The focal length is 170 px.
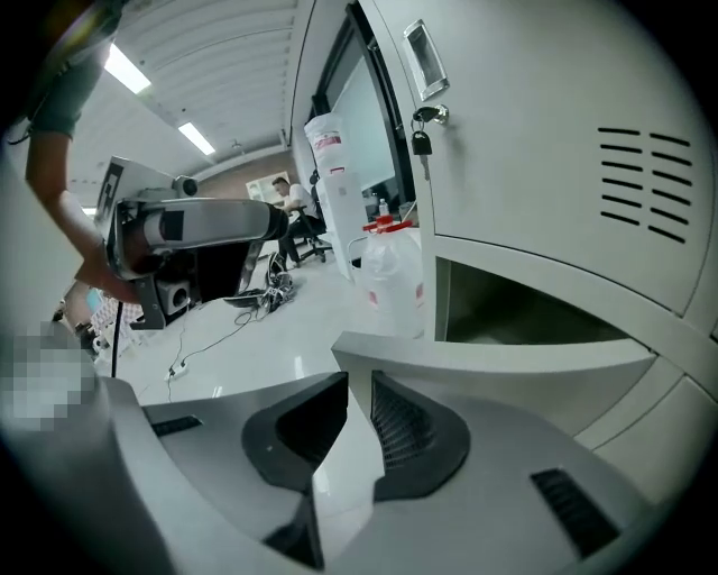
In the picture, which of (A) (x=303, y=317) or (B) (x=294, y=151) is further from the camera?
(B) (x=294, y=151)

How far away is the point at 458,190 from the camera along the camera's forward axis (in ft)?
0.49

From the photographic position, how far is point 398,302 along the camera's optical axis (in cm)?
65.8

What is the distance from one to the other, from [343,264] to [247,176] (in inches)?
148.24

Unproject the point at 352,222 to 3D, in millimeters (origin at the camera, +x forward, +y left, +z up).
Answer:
(1211, 59, 505)

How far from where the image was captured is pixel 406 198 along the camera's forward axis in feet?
3.59

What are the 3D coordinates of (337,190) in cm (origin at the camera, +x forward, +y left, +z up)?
(107.7, 16.5, 70.1)

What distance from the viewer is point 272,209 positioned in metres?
0.11

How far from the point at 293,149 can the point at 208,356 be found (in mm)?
4252

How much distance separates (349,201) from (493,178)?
1181mm

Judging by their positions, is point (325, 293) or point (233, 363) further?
point (325, 293)

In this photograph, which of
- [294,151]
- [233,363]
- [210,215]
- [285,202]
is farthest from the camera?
[294,151]

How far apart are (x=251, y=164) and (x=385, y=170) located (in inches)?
144.95

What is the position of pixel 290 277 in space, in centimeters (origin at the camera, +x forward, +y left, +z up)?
(151.2, 66.2, 11.9)

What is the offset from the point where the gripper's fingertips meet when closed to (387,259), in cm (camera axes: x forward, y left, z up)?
(52.2, -10.8, 16.9)

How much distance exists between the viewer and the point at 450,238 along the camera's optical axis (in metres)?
0.19

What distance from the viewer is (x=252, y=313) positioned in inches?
51.79

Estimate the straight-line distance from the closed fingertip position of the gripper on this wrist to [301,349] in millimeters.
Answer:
865

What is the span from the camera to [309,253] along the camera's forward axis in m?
2.36

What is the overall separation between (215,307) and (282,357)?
4.953 feet

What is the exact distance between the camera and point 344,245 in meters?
1.27

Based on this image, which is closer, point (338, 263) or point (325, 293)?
point (325, 293)

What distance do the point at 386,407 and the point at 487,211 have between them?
0.609 feet

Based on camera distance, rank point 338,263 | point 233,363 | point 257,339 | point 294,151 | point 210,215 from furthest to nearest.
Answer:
point 294,151 → point 338,263 → point 257,339 → point 233,363 → point 210,215

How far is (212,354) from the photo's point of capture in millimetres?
926

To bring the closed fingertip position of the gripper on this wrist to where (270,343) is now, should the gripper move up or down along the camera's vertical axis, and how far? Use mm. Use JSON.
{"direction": "down", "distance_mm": 271}

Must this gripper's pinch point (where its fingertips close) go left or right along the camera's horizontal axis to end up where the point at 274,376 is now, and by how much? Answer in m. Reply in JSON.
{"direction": "left", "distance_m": 0.420}
